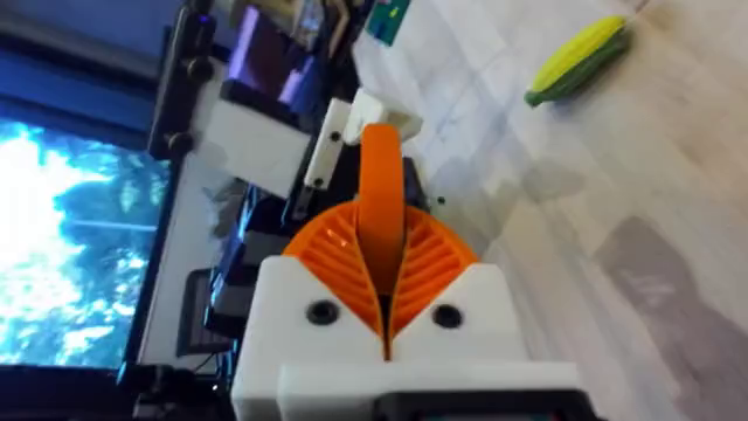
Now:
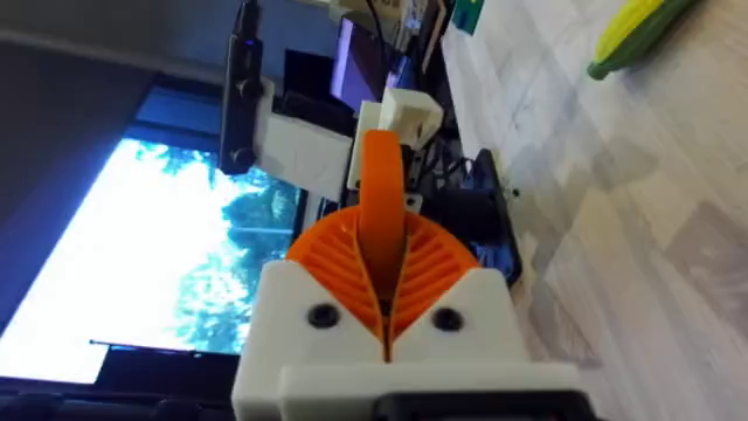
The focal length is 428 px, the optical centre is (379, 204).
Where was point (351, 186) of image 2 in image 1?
[309, 183]
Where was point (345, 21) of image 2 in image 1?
[250, 12]
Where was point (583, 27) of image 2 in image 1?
[513, 59]
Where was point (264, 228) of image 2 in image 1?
[109, 222]
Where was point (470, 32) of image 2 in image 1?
[388, 44]
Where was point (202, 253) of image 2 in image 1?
[24, 248]
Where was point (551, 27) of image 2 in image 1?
[478, 53]
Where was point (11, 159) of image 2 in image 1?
out of view
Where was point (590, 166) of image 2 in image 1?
[519, 181]
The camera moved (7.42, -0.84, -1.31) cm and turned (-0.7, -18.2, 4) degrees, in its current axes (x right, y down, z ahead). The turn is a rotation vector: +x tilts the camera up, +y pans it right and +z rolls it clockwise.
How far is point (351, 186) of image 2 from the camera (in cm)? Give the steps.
Match in image 1: (309, 183)
Lens distortion: small
Without the rotation = (309, 183) rotated by (0.7, 18.2, -4) degrees = (445, 178)
Shift in x = 445 − 351 = 94 px
Pixels from centre = 445 − 379 = 66 px
Depth = (focal length × move right − pixels from centre × move ahead) ÷ shift = (428 × 7.42 − 66 × (-1.31)) ÷ 94 = (3175.76 − (-86.46)) ÷ 94 = 3262.22 ÷ 94 = 34.7 cm
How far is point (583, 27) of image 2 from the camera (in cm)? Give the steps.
Match in image 1: (513, 59)
Lens distortion: small
Without the rotation = (513, 59) rotated by (0.7, 18.2, -4) degrees = (673, 12)
Shift in x = 673 − 583 = 90 px
Pixels from centre = 673 − 379 = 294 px
Depth = (focal length × move right − pixels from centre × move ahead) ÷ shift = (428 × 7.42 − 294 × (-1.31)) ÷ 90 = (3175.76 − (-385.14)) ÷ 90 = 3560.9 ÷ 90 = 39.6 cm
